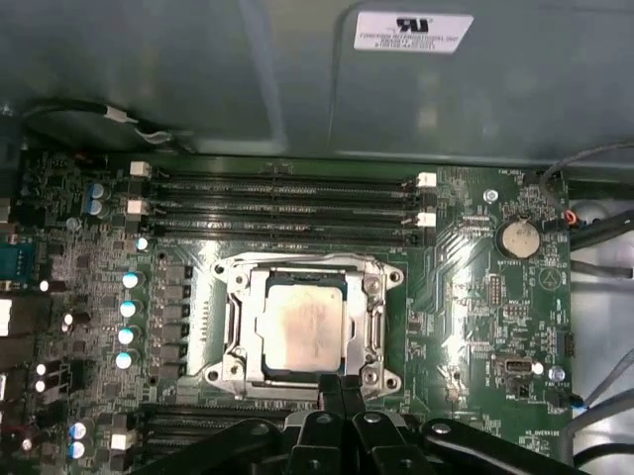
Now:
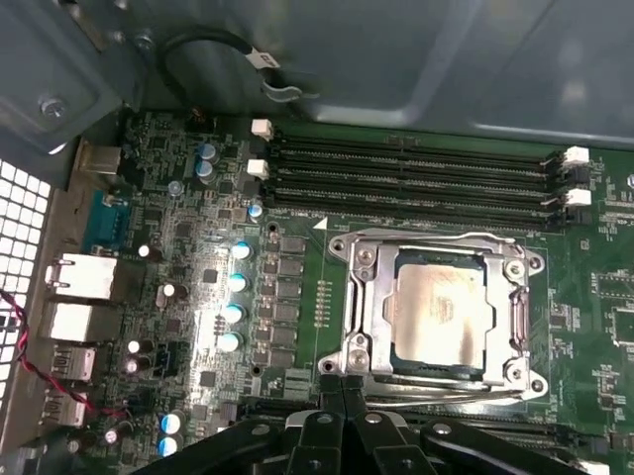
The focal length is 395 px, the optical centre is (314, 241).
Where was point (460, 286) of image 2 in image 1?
[323, 302]
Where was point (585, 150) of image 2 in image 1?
[434, 175]
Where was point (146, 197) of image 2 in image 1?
[48, 233]
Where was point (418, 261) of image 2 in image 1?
[287, 281]
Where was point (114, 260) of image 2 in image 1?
[9, 302]
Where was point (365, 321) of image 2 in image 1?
[241, 335]
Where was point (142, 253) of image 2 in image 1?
[42, 288]
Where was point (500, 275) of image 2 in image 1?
[359, 291]
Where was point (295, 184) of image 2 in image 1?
[179, 216]
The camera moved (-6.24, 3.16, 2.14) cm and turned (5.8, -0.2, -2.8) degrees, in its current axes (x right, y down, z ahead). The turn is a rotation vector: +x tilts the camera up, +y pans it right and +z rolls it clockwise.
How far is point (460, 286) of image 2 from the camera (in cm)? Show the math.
Same point in image 1: (323, 302)
Lens distortion: small
With the camera's turn undone = (323, 302) rotated by (-5.8, 0.2, 2.8) degrees = (321, 344)
Disparity in x = 321 - 460 = -139 px
Pixels from centre = 321 - 314 = 7 px
Depth = (focal length × move right - pixels from centre × move ahead) / disparity = (395 × (-6.24) - 7 × 2.14) / (-139) = (-2464.8 - 14.98) / (-139) = -2479.78 / (-139) = 17.8 cm
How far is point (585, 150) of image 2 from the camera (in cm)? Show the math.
Same point in image 1: (434, 175)
Lens distortion: small
With the camera's turn undone = (434, 175) rotated by (-5.8, 0.2, 2.8) degrees = (436, 221)
Disparity in x = 436 - 585 = -149 px
Pixels from centre = 436 - 314 = 122 px
Depth = (focal length × move right - pixels from centre × move ahead) / disparity = (395 × (-6.24) - 122 × 2.14) / (-149) = (-2464.8 - 261.08) / (-149) = -2725.88 / (-149) = 18.3 cm
